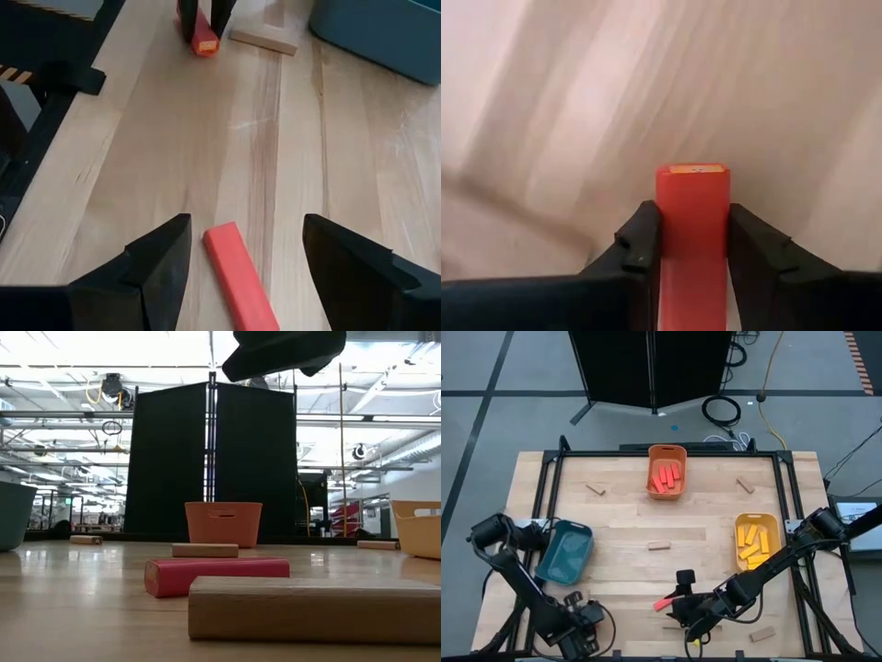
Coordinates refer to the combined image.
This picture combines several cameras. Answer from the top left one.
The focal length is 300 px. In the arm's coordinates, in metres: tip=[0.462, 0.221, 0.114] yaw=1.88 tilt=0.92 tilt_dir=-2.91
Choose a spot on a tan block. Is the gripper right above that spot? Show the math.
Tan block: at (266, 40)
Going straight down, the gripper lands at: (219, 283)
Gap right in the image ≈ 0.050 m
Gap up in the image ≈ 0.255 m
Image right, in the arm's axes = (cos(yaw), sin(yaw)) = (cos(1.88), sin(1.88)) = (-0.304, 0.953)
Image up, in the arm's axes = (-sin(yaw), cos(yaw)) = (-0.953, -0.304)
Move = gap right · image right + gap up · image up = 0.050 · (-0.304, 0.953) + 0.255 · (-0.953, -0.304) = (-0.258, -0.030) m
Target = tip + move = (0.462, 0.221) + (-0.258, -0.030) = (0.204, 0.191) m
Length of the move = √((-0.258)² + (-0.030)²) = 0.260 m
Lined up (within 0.02 m)? 0.260 ≥ 0.02, so no
